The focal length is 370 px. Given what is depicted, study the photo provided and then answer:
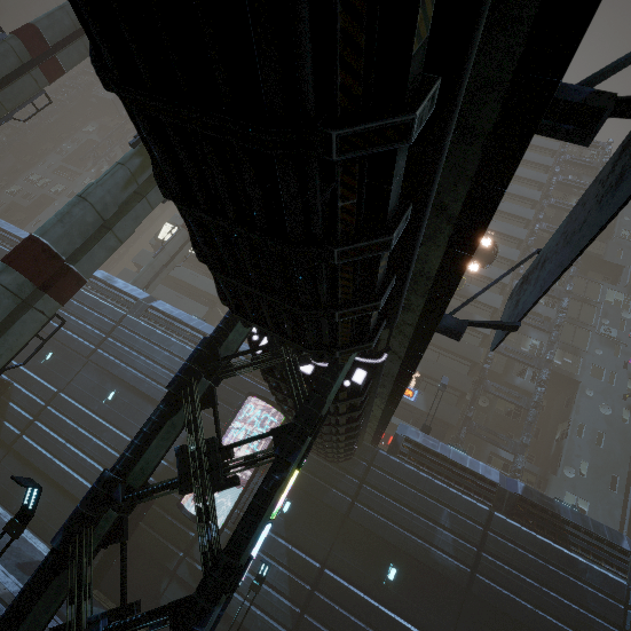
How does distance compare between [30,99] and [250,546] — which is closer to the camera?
[250,546]

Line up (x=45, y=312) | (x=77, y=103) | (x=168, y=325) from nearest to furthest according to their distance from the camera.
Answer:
(x=45, y=312)
(x=168, y=325)
(x=77, y=103)

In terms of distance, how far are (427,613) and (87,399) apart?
21026 mm

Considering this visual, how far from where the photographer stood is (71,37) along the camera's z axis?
18.5 metres

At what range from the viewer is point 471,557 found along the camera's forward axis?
54.6ft

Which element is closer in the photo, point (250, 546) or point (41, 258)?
point (250, 546)

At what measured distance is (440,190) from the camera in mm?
4913

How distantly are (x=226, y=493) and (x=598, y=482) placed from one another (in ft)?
95.5

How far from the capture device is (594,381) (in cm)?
3281

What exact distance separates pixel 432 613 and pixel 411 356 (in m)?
14.1

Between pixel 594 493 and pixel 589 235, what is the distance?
108 ft

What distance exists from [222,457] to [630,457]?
121 feet

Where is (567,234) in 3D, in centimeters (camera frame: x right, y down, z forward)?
(458, -147, 671)

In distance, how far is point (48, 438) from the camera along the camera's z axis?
2049 cm

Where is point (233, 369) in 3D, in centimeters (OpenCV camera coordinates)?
(-192, 127, 851)

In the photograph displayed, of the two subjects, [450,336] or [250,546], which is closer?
[250,546]

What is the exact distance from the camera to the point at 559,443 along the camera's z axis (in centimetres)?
3179

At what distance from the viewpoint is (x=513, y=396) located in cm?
3407

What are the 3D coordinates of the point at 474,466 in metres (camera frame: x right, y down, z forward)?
(8.35, 7.96, 19.15)

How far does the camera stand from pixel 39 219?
49713mm

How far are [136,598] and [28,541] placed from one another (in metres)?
6.01

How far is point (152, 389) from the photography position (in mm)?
21528

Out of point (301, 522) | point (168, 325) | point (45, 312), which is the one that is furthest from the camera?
point (168, 325)
